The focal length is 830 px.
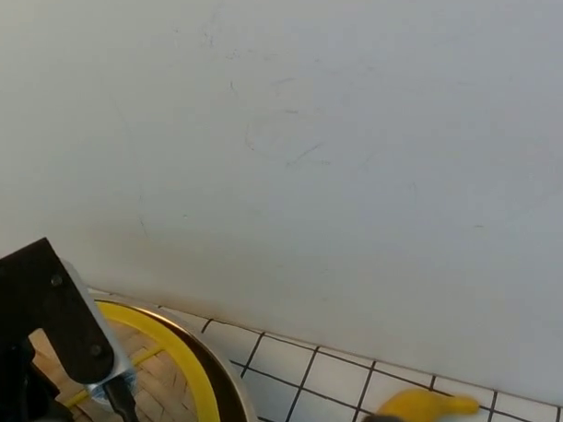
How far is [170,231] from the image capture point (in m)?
0.67

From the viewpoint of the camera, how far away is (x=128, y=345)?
0.58 metres

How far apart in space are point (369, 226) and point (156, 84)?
0.18m

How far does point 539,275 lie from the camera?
0.60m

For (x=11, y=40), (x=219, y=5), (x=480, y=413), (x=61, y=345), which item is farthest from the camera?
(x=480, y=413)

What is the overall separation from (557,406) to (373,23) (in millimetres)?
355

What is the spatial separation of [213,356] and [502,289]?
0.21 m

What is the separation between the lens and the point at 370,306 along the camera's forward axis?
666 mm

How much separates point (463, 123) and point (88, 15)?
248 mm

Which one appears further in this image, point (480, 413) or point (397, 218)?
point (480, 413)

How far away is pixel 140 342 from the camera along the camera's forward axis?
58.0 cm

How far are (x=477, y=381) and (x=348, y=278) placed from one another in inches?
5.62

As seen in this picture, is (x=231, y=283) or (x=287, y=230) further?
(x=231, y=283)

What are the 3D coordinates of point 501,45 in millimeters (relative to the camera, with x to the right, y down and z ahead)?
(121, -91, 491)

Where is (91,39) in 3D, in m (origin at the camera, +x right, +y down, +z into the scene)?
(-0.127, -0.116, 0.560)

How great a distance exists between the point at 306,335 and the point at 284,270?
7.8cm

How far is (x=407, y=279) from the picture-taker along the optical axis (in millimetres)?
636

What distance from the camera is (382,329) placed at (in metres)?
0.68

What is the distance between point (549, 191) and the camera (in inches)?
21.65

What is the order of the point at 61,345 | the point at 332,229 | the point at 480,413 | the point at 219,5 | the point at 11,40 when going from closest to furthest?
the point at 61,345 → the point at 219,5 → the point at 11,40 → the point at 332,229 → the point at 480,413

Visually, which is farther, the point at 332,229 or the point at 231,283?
the point at 231,283

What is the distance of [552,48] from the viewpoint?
48.5 cm

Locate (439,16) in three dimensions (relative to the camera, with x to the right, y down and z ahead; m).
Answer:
(0.087, -0.108, 0.488)
